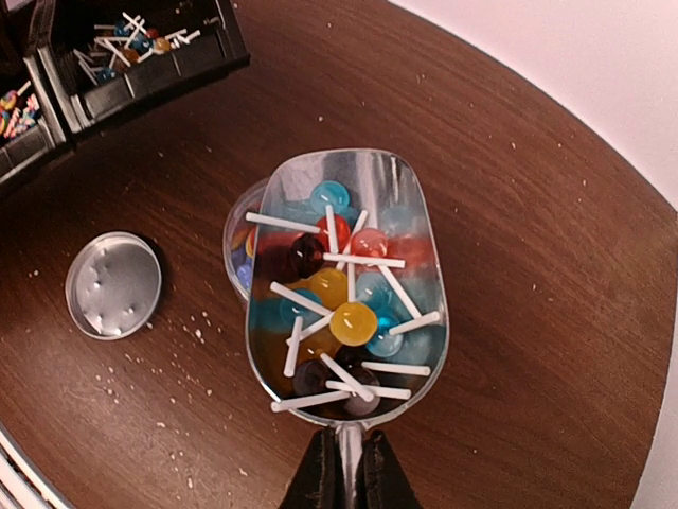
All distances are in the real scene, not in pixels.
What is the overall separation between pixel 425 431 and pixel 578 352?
0.179m

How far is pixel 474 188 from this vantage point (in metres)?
0.343

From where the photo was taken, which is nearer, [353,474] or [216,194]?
[353,474]

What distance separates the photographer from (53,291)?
0.771 feet

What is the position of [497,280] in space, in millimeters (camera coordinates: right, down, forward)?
(139, 26, 307)

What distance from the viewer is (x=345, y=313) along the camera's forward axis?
0.369 ft

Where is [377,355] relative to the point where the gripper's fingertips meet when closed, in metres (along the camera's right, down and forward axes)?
(0.009, -0.022, 0.018)

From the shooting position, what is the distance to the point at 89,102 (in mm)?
160

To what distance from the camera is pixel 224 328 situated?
0.832ft

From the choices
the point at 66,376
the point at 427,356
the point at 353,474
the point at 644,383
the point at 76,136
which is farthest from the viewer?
the point at 644,383

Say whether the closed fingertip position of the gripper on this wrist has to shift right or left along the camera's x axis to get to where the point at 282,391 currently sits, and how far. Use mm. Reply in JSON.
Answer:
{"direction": "left", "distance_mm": 19}

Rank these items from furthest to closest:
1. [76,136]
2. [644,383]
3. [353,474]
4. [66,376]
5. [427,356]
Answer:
[644,383], [66,376], [76,136], [427,356], [353,474]

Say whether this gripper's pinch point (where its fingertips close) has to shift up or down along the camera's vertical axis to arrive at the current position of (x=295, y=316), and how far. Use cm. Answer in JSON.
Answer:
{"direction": "up", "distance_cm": 3.4}

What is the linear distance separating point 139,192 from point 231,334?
15.4 centimetres

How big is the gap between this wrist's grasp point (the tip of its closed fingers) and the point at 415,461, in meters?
0.187

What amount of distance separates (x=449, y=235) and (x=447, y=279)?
0.137 ft

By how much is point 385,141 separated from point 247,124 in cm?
13.7

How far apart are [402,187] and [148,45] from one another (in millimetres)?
242

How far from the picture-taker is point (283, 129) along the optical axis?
0.330m

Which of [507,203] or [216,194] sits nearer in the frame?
[216,194]

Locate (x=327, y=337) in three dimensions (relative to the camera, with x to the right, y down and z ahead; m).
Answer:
(-0.005, 0.027, 0.112)

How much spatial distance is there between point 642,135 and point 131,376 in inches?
27.43

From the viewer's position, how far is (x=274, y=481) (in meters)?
0.217

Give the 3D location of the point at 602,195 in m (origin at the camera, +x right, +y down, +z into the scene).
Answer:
(0.337, -0.074, 0.383)

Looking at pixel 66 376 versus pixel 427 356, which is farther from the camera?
pixel 66 376

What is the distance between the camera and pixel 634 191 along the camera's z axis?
0.405 metres

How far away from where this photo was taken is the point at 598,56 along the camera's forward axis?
36.3 cm
